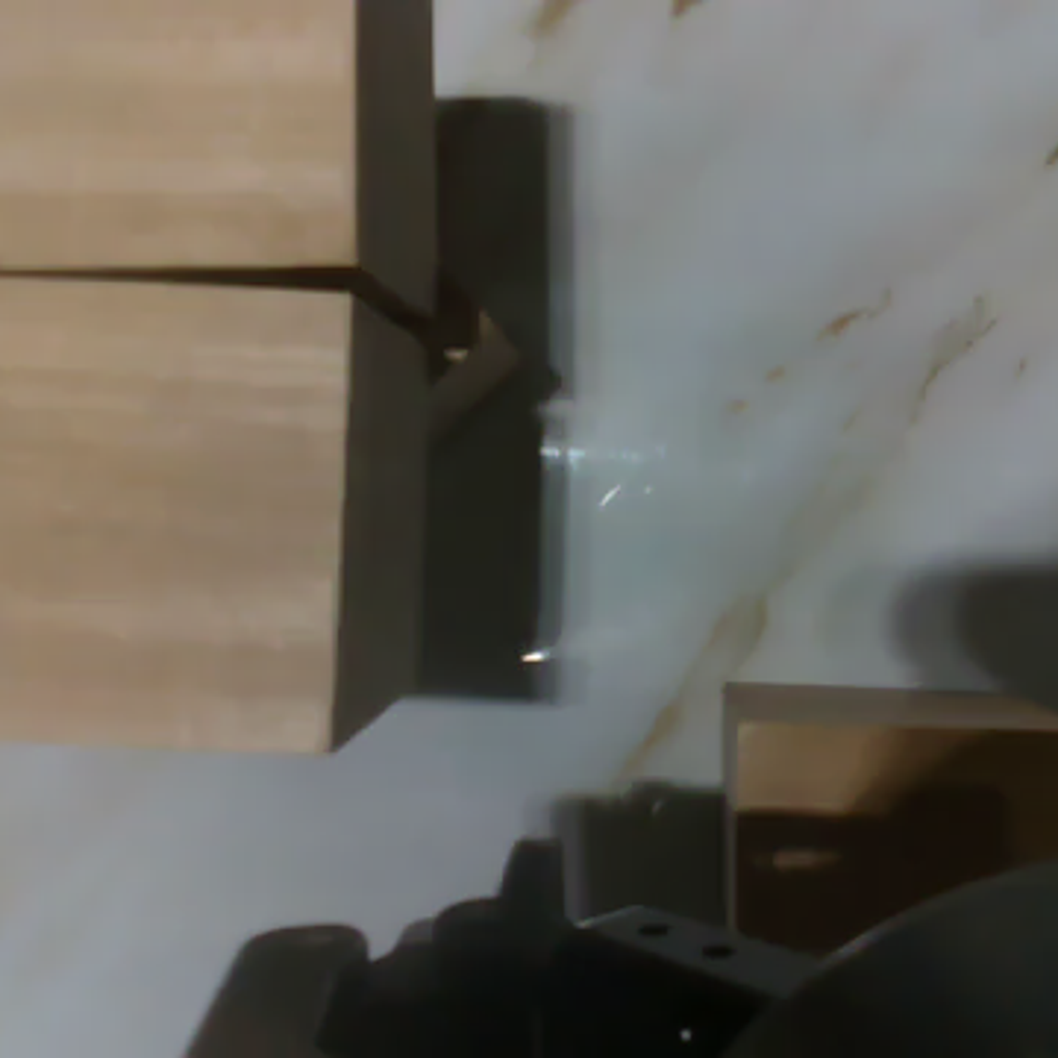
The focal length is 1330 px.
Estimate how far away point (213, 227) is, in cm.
15.7
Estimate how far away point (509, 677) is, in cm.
26.9
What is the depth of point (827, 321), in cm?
26.6
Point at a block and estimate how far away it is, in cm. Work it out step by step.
Pixel: (157, 439)
Edge pixels: (138, 743), (158, 285)
Span in the image = sqrt((158 - 138)^2 + (743 - 285)^2) = 458 px
Actual span ≈ 5.4 cm
Depth = focal length * actual span / span in the image = 1330 * 5.4 / 458 = 15.7 cm
